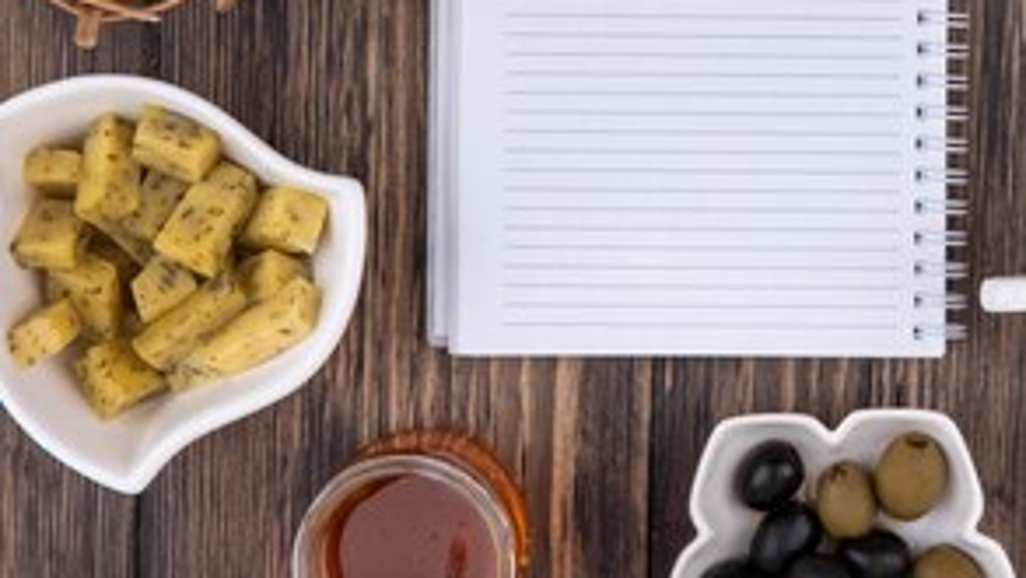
Q: Could you estimate how far the small glass jar @ (x=411, y=551) is from the camera?
1) 1285 millimetres 2) 800 millimetres
A: 2) 800 millimetres
Q: Estimate depth: the white ceramic bowl @ (x=22, y=289).
1) 5988 millimetres 2) 1545 millimetres 3) 785 millimetres 4) 3041 millimetres
A: 3) 785 millimetres
